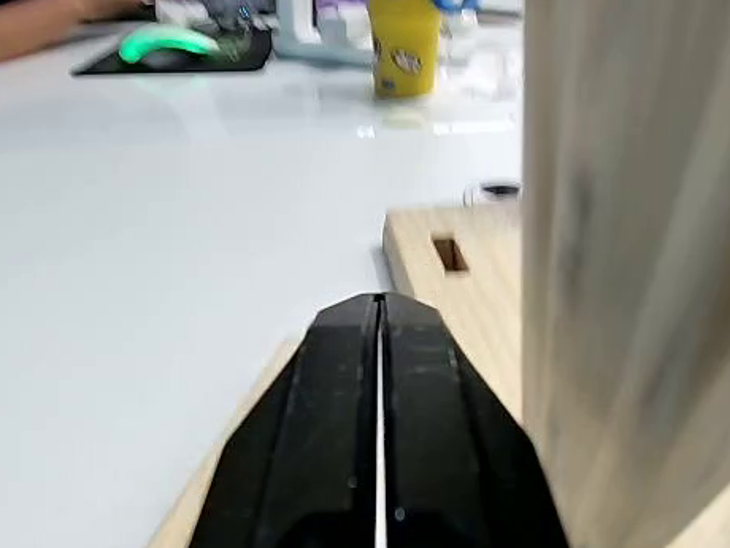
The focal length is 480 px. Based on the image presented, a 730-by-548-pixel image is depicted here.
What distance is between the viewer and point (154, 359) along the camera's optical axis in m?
0.222

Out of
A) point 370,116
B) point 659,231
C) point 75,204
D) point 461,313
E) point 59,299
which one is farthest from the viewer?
point 370,116

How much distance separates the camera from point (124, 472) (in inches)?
6.99

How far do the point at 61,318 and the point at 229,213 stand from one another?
0.119 metres

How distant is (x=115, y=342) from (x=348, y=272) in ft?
0.397

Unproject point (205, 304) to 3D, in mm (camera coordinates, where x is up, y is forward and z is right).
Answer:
(-16, 253, -83)

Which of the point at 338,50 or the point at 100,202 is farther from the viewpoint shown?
the point at 338,50

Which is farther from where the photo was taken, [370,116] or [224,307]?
[370,116]

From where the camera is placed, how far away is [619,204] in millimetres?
61

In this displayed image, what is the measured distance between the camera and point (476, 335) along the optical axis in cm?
18.5

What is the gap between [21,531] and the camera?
0.161 meters

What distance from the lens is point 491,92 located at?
1.715 feet

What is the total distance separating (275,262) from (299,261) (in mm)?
14

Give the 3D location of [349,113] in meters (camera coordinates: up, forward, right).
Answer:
(0.161, 0.480, -0.015)

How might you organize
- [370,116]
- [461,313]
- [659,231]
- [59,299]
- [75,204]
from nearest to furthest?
[659,231], [461,313], [59,299], [75,204], [370,116]

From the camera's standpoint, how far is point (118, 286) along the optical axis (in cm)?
26.5

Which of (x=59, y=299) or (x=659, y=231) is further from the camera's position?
(x=59, y=299)

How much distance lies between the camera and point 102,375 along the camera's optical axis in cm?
21.5

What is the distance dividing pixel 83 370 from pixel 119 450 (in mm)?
52

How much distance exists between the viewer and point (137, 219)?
0.322 m

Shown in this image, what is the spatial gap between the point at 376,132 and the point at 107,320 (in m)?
0.285

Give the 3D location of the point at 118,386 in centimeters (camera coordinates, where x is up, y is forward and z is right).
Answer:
(-4.9, 21.0, -10.7)

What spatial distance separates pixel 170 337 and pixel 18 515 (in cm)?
8.9
